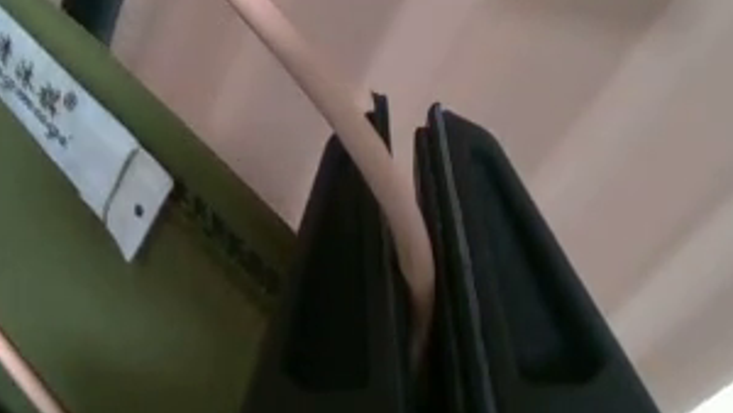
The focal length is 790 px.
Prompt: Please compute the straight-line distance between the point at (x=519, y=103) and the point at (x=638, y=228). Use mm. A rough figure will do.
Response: 224 mm

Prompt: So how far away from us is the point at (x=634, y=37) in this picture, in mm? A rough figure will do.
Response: 576 mm

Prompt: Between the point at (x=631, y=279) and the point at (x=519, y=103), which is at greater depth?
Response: the point at (x=631, y=279)

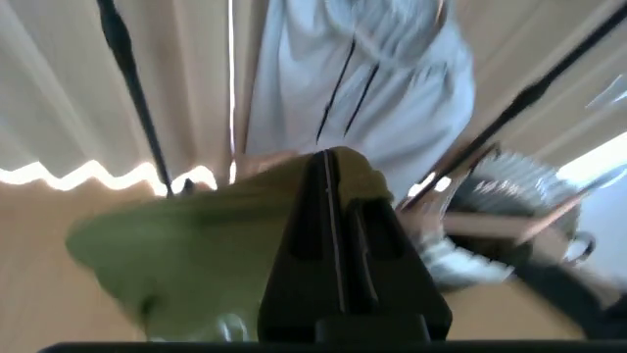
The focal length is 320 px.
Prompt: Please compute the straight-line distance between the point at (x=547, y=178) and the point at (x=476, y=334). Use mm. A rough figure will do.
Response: 639 mm

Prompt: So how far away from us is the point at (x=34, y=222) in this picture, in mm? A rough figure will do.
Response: 1084 mm

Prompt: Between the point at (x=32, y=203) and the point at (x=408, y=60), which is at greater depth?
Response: the point at (x=32, y=203)

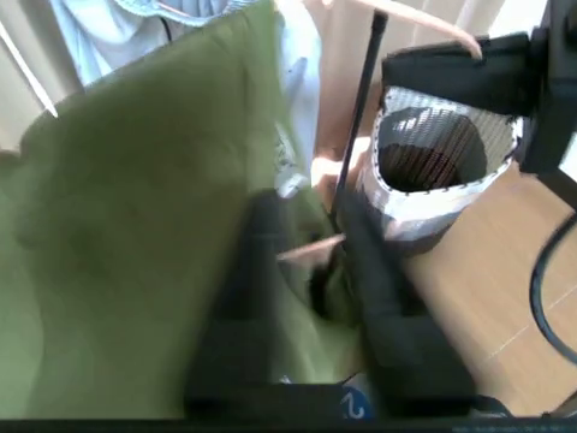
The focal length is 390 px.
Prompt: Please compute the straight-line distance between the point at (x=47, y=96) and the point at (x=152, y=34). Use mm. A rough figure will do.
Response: 306 mm

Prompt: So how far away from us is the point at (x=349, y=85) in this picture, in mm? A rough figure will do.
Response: 1006 mm

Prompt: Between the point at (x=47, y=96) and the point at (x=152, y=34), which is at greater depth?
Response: the point at (x=47, y=96)

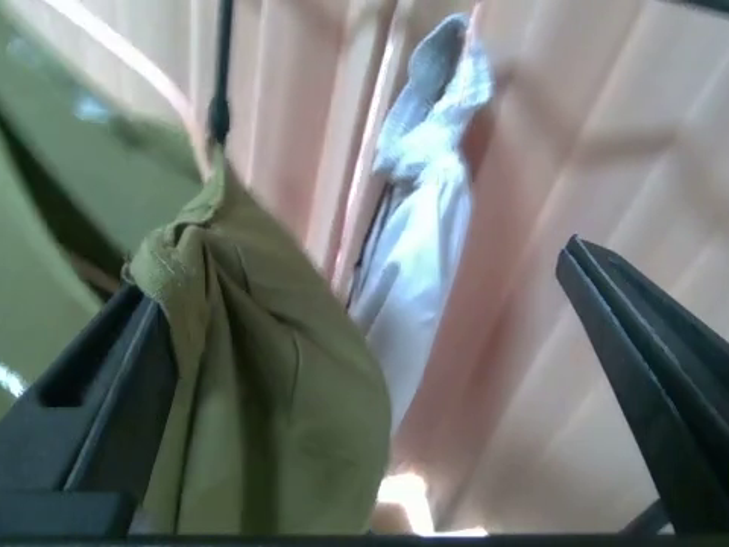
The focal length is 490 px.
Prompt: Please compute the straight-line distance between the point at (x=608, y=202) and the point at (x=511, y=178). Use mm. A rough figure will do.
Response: 111 mm

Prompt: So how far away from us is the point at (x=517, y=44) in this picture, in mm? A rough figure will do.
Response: 512 mm

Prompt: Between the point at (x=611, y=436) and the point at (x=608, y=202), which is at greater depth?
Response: the point at (x=611, y=436)

